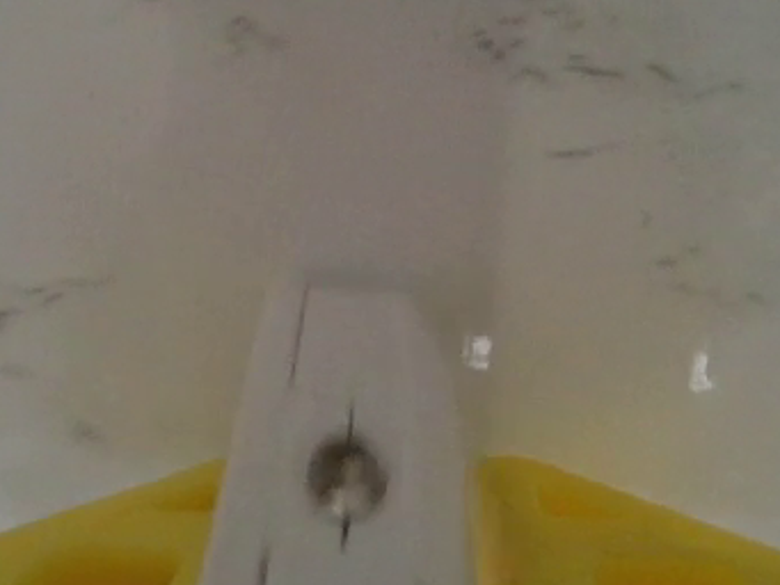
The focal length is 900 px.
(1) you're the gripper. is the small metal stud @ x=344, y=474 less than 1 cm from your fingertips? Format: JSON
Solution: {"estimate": false}
